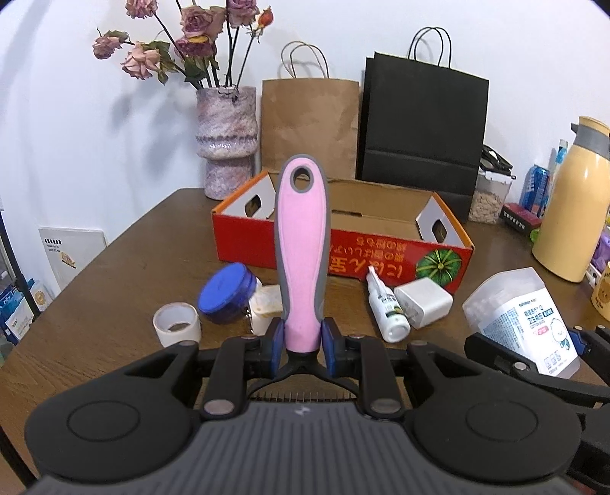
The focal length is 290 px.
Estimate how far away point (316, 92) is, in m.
0.499
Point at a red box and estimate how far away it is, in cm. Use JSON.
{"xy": [399, 241], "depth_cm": 30.4}
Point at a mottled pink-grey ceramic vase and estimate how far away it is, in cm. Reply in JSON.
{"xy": [227, 133], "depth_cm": 48.6}
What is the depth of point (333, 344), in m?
0.110
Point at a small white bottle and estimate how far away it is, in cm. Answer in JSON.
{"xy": [390, 318], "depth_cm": 25.1}
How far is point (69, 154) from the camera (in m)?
0.629
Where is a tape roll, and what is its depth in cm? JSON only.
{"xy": [170, 315], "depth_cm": 24.6}
